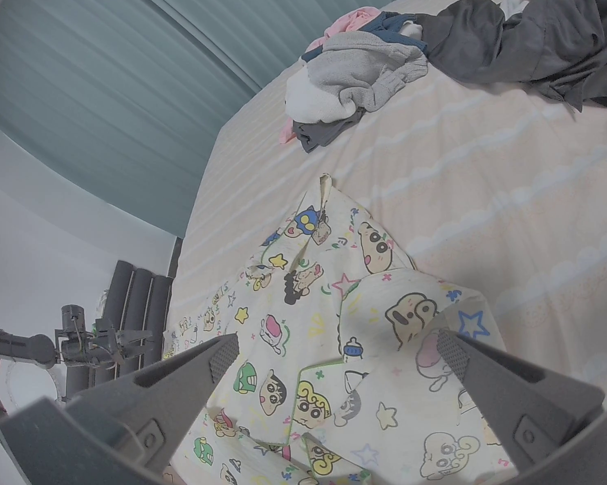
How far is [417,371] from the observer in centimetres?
13.7

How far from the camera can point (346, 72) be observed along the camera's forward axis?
0.885 ft

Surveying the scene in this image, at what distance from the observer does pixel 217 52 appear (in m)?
0.916

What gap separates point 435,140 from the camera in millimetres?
203

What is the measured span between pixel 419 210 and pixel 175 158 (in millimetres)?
1819

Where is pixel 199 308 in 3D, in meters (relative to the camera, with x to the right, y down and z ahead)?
(-0.216, 0.135, 0.411)

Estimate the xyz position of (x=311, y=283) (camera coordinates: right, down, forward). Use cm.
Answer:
(0.9, 4.7, 24.2)

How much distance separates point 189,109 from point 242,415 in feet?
5.331

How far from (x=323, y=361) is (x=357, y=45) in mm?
449

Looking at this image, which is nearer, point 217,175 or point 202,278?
point 202,278

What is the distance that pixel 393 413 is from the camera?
0.435 ft

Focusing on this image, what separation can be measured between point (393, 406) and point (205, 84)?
63.80 inches

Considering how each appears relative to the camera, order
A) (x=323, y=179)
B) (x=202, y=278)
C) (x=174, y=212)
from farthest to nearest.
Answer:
(x=174, y=212), (x=202, y=278), (x=323, y=179)

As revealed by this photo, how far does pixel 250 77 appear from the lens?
1.073 meters

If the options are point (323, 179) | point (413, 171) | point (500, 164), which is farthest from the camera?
point (323, 179)

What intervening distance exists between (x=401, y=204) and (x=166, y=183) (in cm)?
197.6

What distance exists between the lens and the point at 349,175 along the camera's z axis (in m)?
0.273

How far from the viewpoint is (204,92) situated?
44.08 inches

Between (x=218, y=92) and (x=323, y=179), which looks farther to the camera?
(x=218, y=92)

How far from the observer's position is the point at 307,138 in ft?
1.254

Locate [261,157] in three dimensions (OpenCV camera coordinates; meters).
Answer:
(-0.108, -0.210, 0.506)

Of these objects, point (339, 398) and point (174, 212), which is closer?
point (339, 398)

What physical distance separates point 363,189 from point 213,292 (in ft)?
1.097
